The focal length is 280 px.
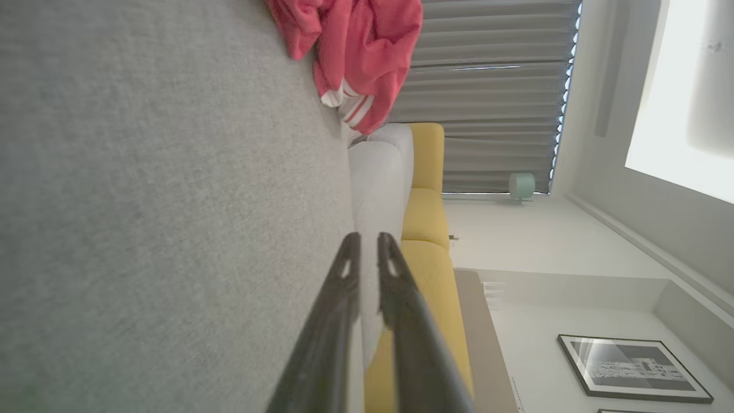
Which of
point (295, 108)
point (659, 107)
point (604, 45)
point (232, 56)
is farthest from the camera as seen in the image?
point (604, 45)

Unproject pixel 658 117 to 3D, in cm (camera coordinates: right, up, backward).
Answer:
(250.1, 87.6, -226.6)

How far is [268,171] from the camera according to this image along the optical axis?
0.634 feet

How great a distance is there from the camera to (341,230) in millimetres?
354

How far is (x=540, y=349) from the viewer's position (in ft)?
5.452

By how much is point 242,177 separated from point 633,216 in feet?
11.240

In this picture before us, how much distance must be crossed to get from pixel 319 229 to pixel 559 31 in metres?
4.043

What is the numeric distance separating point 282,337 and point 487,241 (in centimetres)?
247.4

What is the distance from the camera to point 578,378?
146.4 centimetres

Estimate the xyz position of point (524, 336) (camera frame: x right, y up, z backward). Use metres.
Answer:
(1.014, -0.753, -1.766)

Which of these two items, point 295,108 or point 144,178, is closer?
point 144,178

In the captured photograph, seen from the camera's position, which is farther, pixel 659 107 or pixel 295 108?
pixel 659 107

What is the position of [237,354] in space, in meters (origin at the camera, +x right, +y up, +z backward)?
(-0.079, -0.083, -0.168)

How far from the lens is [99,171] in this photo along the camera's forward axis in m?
0.096

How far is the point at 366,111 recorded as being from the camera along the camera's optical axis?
30.6 cm

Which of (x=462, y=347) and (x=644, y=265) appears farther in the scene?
(x=644, y=265)

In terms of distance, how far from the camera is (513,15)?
9.839 ft

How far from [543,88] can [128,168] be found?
4073 mm

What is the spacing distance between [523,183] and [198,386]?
3.523m

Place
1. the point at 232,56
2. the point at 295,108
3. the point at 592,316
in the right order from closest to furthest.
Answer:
the point at 232,56 < the point at 295,108 < the point at 592,316

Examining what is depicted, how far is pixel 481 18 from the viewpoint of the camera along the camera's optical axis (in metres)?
3.063

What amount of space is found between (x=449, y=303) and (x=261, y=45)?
124.3cm

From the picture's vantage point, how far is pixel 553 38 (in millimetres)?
3008
